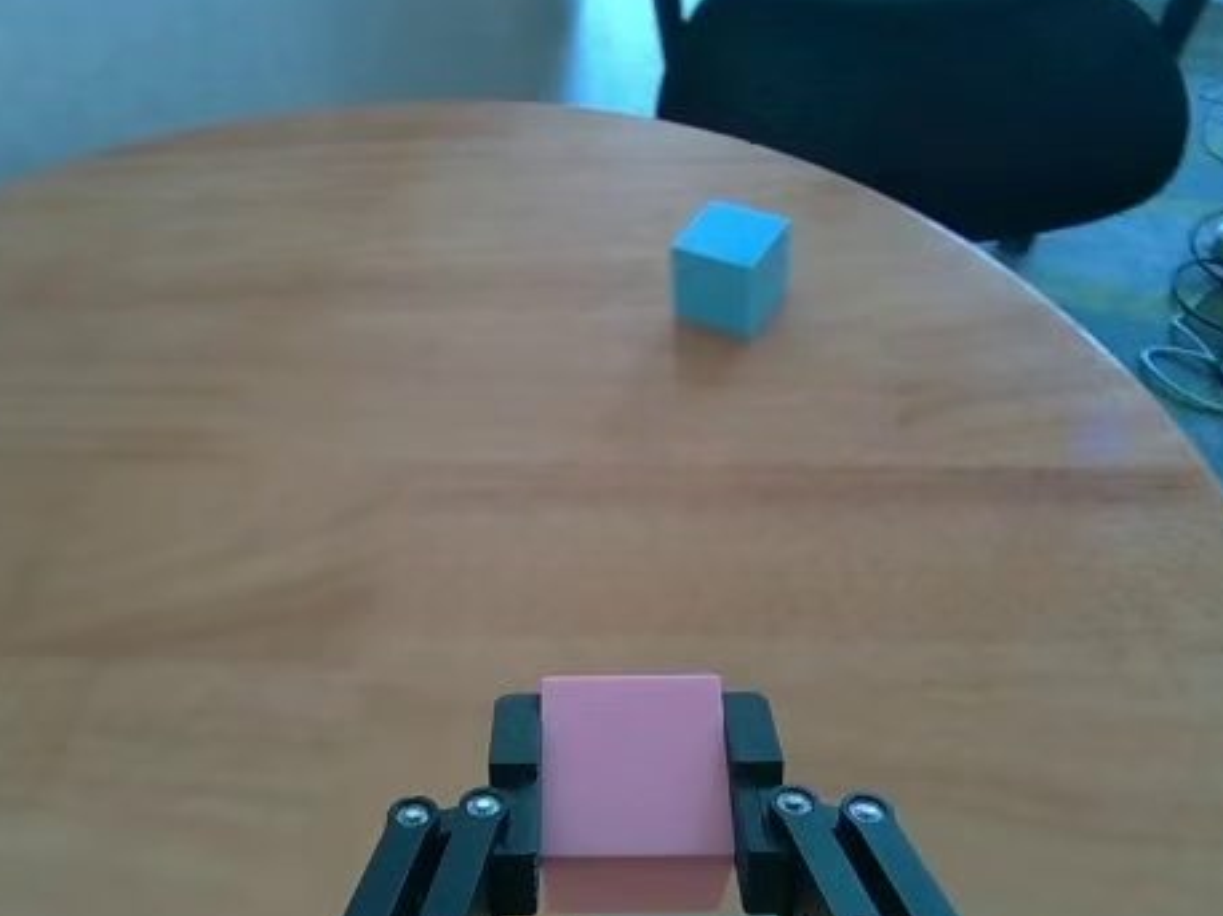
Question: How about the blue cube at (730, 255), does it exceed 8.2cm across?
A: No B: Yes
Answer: A: No

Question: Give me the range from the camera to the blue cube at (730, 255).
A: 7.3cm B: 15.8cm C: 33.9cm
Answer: C: 33.9cm

